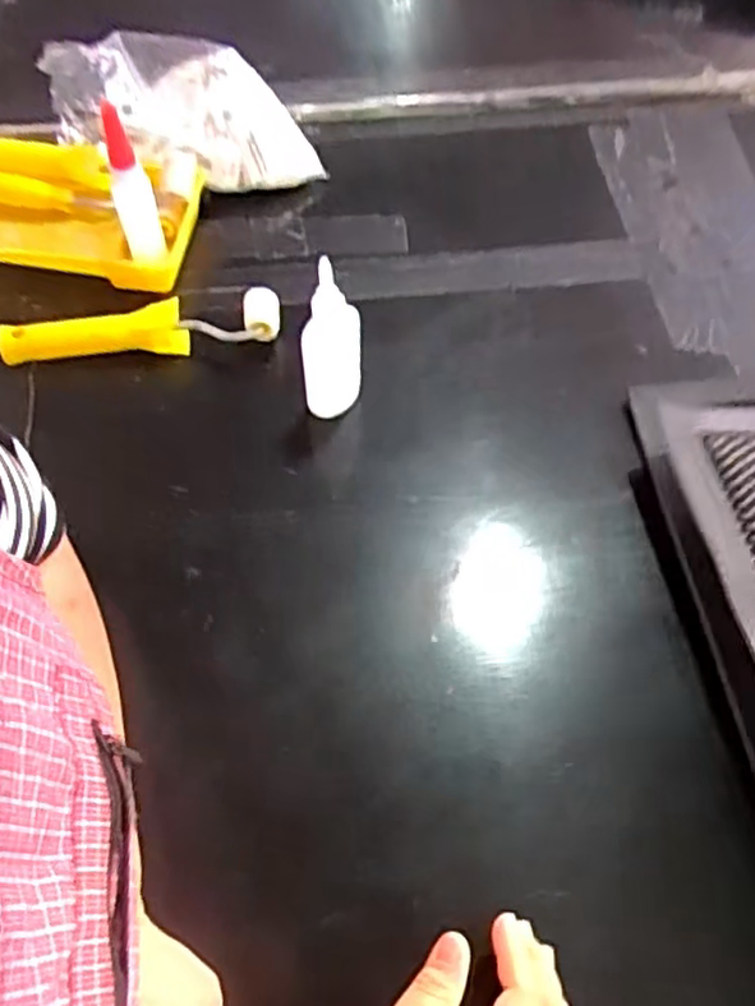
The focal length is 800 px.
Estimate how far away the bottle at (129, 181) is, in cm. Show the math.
Edges: (109, 102), (150, 263)
Actual size ≈ 12.3 cm
Size in pixels = √((150 - 109)² + (263 - 102)²) = 166 px
Distance from the camera = focal length × actual size / size in pixels = 800 × 12.3 / 166 = 59.3 cm
